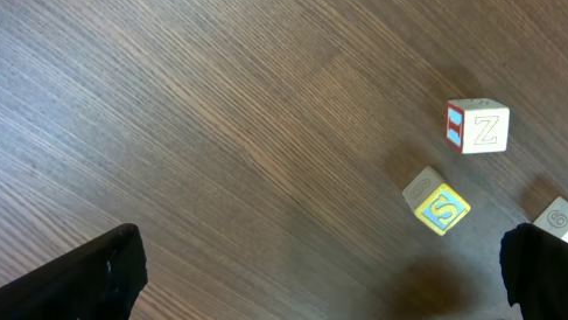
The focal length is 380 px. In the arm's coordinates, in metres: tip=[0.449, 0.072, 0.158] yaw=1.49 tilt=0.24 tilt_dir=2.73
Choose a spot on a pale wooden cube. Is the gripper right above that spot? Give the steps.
Pale wooden cube: at (477, 123)
Going straight down, the gripper lands at: (309, 104)
Gap right in the image ≈ 0.107 m
Gap up in the image ≈ -0.006 m
Image right, in the arm's axes = (cos(yaw), sin(yaw)) = (cos(1.49), sin(1.49)) = (0.081, 0.997)
Image up, in the arm's axes = (-sin(yaw), cos(yaw)) = (-0.997, 0.081)
Move = gap right × image right + gap up × image up = 0.107 × (0.081, 0.997) + (-0.006) × (-0.997, 0.081) = (0.015, 0.106) m
Goal = tip + move = (0.449, 0.072) + (0.015, 0.106) = (0.464, 0.178) m
Length of the move = √(0.015² + 0.106²) = 0.107 m
Lined up (within 0.02 m)? 0.107 ≥ 0.02, so no
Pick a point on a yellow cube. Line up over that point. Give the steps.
Yellow cube: at (439, 207)
Going straight down, the gripper lands at: (309, 104)
Gap right in the image ≈ 0.086 m
Gap up in the image ≈ -0.064 m
Image right, in the arm's axes = (cos(yaw), sin(yaw)) = (cos(1.49), sin(1.49)) = (0.081, 0.997)
Image up, in the arm's axes = (-sin(yaw), cos(yaw)) = (-0.997, 0.081)
Move = gap right × image right + gap up × image up = 0.086 × (0.081, 0.997) + (-0.064) × (-0.997, 0.081) = (0.071, 0.081) m
Goal = tip + move = (0.449, 0.072) + (0.071, 0.081) = (0.520, 0.153) m
Length of the move = √(0.071² + 0.081²) = 0.108 m
Lined up already (within 0.02 m)? 0.108 ≥ 0.02, so no
